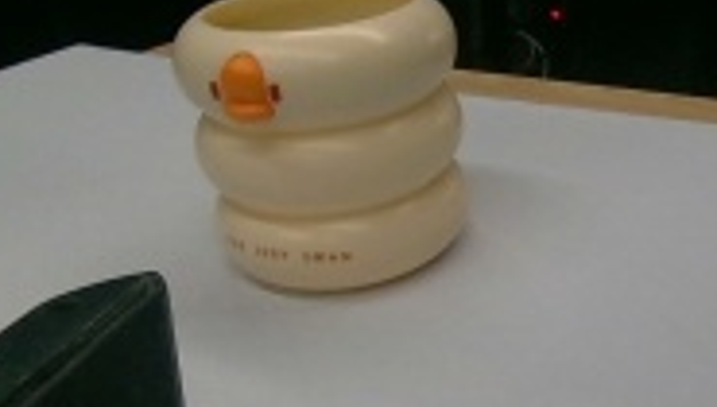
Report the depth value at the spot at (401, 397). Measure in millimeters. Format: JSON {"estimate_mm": 265}
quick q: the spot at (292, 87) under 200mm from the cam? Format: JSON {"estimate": false}
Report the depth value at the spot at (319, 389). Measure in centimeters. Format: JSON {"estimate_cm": 27.6}
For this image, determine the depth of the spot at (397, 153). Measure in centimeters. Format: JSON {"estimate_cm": 30.3}
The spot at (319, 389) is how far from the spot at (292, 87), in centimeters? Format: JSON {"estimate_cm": 9.8}
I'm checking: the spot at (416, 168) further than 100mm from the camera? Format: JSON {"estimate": true}
